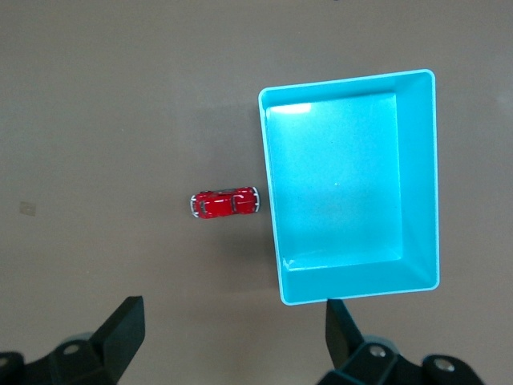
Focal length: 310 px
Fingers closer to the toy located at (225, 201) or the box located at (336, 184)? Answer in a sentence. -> Of the box located at (336, 184) and the toy located at (225, 201), the one closer to the gripper's fingertips is the toy.
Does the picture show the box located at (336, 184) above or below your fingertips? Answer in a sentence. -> In the picture, the box located at (336, 184) is above the fingertips.
